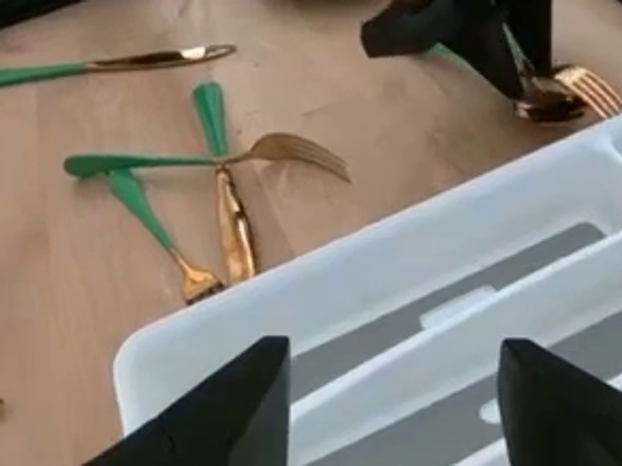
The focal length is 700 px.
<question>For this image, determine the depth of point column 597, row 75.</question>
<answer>455 mm</answer>
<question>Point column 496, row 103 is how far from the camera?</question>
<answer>459 mm</answer>
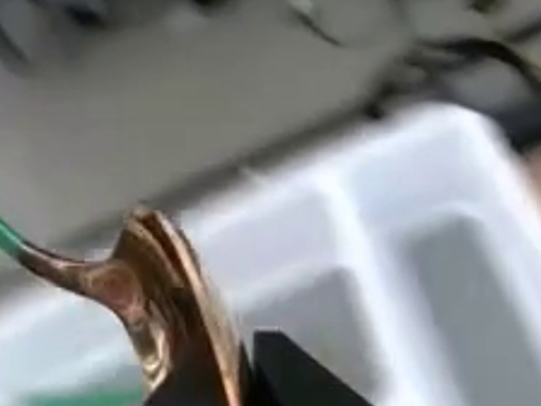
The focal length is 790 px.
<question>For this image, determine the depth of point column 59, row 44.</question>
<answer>2910 mm</answer>
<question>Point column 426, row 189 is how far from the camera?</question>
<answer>345 mm</answer>
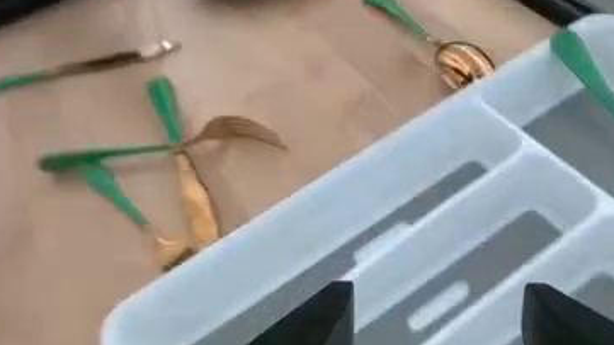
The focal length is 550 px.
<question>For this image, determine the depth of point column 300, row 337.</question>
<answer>77 mm</answer>
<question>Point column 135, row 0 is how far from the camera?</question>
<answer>653 mm</answer>
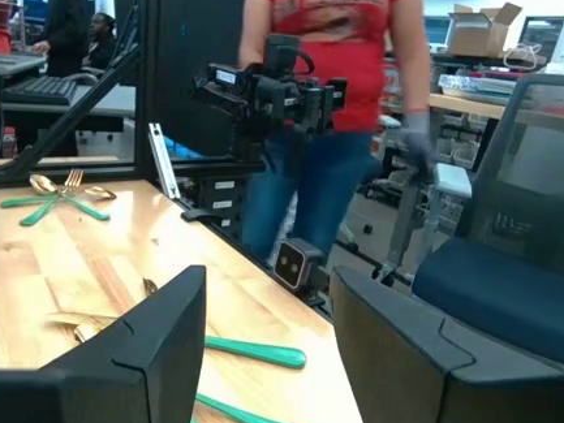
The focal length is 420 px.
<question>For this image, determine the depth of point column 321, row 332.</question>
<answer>414 mm</answer>
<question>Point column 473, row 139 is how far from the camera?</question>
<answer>2784 mm</answer>
